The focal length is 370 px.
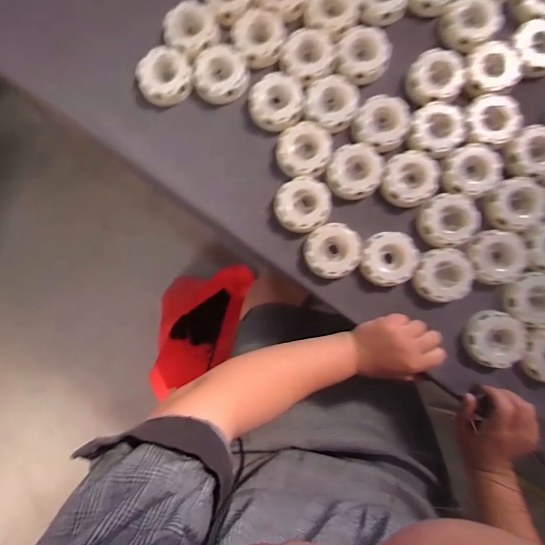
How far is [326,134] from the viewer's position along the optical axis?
1.539 feet

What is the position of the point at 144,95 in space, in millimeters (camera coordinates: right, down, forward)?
(-164, -227, 478)

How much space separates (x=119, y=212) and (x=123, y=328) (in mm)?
381

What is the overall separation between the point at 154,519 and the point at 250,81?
48.4 centimetres

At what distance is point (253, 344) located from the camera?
24.13 inches

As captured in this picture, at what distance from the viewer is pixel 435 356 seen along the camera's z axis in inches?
17.16

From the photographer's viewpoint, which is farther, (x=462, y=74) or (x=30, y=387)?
(x=30, y=387)

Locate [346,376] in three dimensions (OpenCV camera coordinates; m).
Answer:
(0.090, 0.126, 0.452)

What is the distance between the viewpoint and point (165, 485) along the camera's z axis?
0.774 feet

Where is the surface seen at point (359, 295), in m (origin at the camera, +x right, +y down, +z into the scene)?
(0.112, 0.029, 0.478)

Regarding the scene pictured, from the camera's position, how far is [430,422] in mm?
599

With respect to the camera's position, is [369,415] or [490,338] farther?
[369,415]

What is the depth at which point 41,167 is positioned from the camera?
126.0cm

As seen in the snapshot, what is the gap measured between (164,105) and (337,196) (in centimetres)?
25.1

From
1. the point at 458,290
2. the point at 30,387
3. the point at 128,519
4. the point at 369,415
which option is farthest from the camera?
the point at 30,387

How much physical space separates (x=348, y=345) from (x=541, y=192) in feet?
1.04

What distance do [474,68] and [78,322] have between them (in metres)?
1.23

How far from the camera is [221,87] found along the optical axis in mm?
468

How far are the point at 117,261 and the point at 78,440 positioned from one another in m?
0.58

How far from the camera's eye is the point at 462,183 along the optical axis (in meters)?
0.47

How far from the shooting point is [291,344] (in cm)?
43.0

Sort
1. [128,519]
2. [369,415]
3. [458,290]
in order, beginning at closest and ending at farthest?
[128,519]
[458,290]
[369,415]

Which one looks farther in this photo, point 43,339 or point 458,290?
point 43,339
